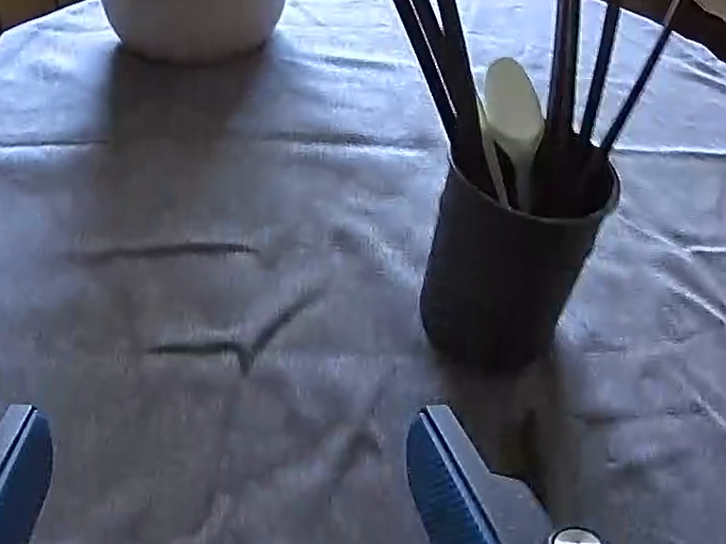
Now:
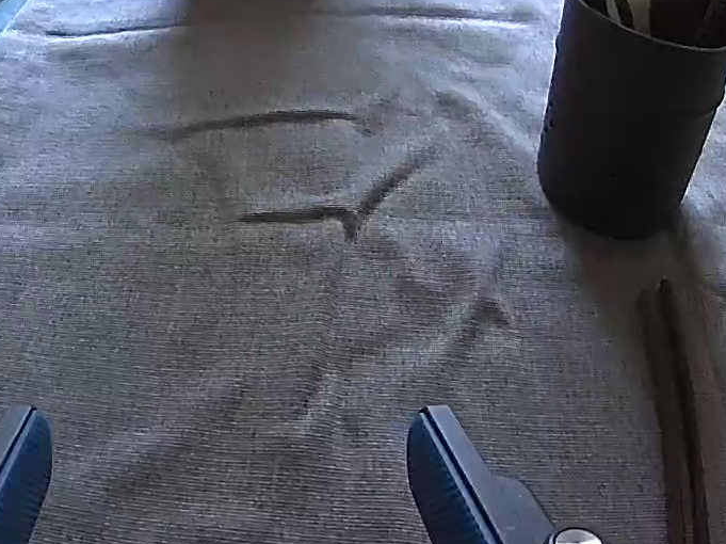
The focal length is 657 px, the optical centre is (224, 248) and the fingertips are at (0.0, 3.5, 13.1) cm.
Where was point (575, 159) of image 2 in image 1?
[450, 304]
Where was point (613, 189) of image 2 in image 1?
[484, 331]
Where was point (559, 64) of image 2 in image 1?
[442, 215]
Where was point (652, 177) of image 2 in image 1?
[520, 323]
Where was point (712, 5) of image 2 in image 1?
[590, 164]
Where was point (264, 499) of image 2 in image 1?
out of view
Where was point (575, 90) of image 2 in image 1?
[453, 245]
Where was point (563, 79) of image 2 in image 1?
[444, 231]
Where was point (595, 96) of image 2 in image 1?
[470, 254]
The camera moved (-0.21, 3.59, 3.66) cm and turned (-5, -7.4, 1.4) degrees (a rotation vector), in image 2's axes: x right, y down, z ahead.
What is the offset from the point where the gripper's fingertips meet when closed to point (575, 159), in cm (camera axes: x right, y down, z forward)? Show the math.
In image 1: (450, 304)
Lens distortion: too large to triangulate
Depth ≈ 24.7 cm
Right of the camera ≈ 14.8 cm
Down from the camera ≈ -3.8 cm
From the fingertips = (right, down, depth) − fingertips = (14.8, -3.8, 24.7) − (0.0, 3.5, 13.1) = (14.8, -7.3, 11.6) cm
Between the fingers? no
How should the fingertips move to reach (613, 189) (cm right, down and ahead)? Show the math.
In image 1: (484, 331)
Lens distortion: too large to triangulate
Depth ≈ 23.8 cm
Right of the camera ≈ 16.2 cm
Down from the camera ≈ -2.5 cm
From the fingertips = (right, down, depth) − fingertips = (16.2, -2.5, 23.8) − (0.0, 3.5, 13.1) = (16.2, -6.0, 10.7) cm
Between the fingers? no
